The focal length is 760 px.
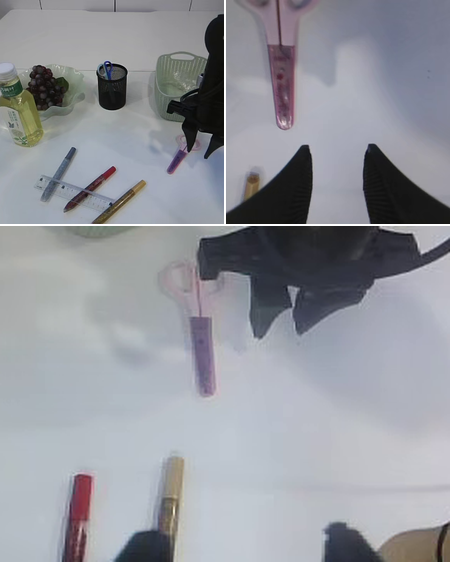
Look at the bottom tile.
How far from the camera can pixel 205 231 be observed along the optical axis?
0.66 meters

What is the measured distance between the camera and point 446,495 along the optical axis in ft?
2.03

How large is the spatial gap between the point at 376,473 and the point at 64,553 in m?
0.25

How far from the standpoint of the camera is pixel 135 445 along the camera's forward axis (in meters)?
0.57

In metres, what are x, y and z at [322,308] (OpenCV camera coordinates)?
(0.069, -0.061, 0.535)

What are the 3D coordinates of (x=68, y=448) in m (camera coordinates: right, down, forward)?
(-0.113, 0.040, 0.552)

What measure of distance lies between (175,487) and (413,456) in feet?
0.67

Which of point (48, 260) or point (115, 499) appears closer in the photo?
point (115, 499)

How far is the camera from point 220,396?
0.60 metres

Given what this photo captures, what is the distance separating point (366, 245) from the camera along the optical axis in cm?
46.7

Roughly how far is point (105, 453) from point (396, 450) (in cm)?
23.7

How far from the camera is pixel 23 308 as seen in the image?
587 mm

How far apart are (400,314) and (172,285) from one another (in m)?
0.21

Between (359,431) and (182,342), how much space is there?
0.529ft

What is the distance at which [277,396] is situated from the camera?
2.014ft

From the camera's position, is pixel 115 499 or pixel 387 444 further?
pixel 387 444

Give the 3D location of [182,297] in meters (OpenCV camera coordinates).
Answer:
(-0.035, -0.080, 0.628)

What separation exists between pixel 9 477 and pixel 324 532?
0.765ft

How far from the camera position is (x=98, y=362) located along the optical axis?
1.918 feet

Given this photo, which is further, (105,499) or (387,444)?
(387,444)

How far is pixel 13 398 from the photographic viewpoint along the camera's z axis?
55.6cm
